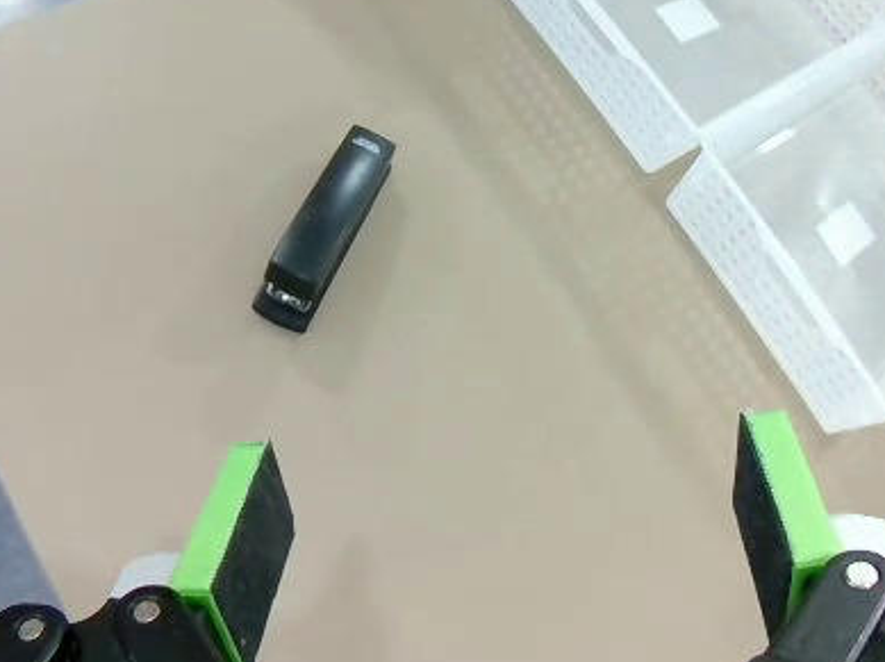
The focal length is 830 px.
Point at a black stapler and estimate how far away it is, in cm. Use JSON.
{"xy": [308, 255], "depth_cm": 40.9}
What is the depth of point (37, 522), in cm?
36.7
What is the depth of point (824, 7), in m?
0.65
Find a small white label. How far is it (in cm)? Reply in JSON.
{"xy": [845, 233], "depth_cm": 57.0}
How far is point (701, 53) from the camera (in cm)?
61.1
